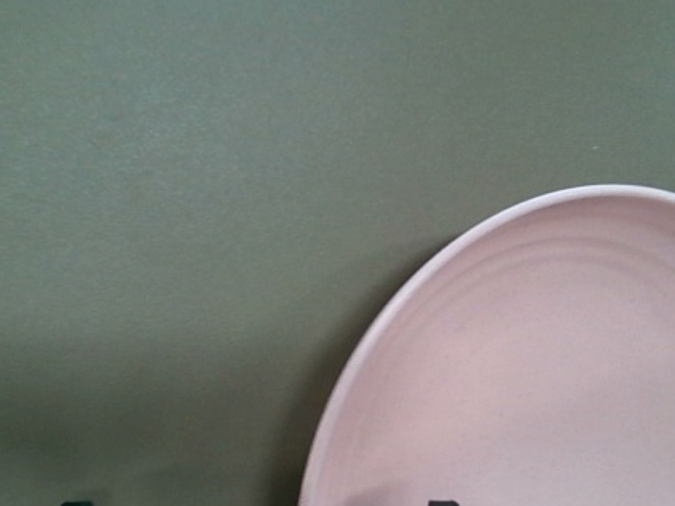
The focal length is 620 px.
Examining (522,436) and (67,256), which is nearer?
(67,256)

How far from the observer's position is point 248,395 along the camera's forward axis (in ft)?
0.555

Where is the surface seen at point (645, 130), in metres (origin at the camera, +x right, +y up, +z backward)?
(0.106, 0.042, -0.221)

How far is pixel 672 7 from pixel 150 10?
0.178m

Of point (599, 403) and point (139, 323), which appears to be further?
point (599, 403)

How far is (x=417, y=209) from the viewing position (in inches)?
7.45

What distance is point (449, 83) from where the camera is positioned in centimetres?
19.4

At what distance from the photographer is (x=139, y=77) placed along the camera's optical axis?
162 millimetres

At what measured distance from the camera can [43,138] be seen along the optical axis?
0.154m

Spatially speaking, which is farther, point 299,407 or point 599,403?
point 599,403

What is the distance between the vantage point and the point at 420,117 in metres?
0.190

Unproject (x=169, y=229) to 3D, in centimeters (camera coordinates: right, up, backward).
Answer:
(-4.5, 0.6, -16.3)

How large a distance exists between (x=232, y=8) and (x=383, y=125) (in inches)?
2.11

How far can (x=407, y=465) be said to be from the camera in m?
0.183

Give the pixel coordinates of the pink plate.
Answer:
(581, 409)

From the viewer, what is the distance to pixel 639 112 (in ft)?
0.722

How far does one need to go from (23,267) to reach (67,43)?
58 mm

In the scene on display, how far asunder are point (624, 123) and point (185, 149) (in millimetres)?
148
